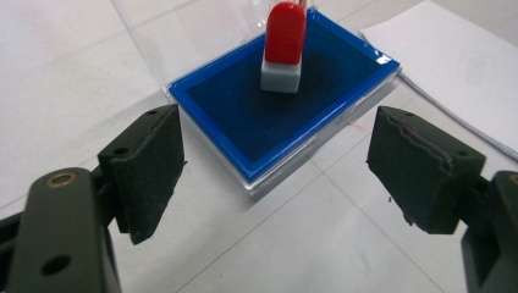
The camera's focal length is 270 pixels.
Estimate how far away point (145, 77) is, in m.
0.19
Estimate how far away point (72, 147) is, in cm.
16.0
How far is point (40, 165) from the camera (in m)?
0.15
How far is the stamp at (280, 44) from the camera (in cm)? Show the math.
True span: about 1.9 cm
Endpoints: (266, 43), (302, 47)
Span in the image = sqrt((302 - 266)^2 + (47 - 43)^2) = 36 px
Depth = focal length * true span / span in the image = 270 * 1.9 / 36 = 14.2 cm
